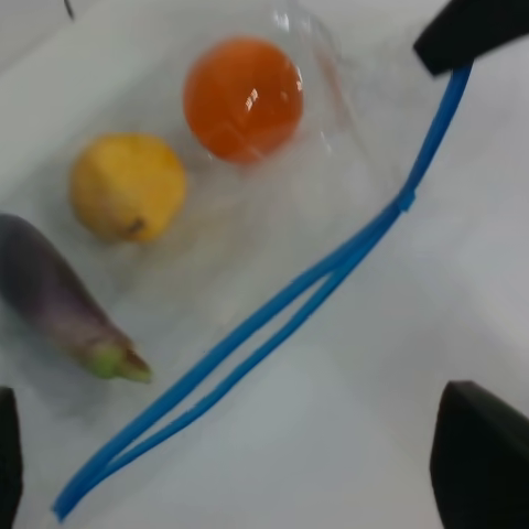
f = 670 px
Input: L/R offset to the eggplant from the tips? I need it in cm. Leave out the unit. Count left as positive.
Output: +9.1
Input: is the pear left of the jaws
Write 1 for yes and 0 for no.
Output: 1
Input: Measured only along the gripper's pointing direction, how far away from the fingertips is the eggplant? I need it in cm. Leave out the unit.
Output: 24.9
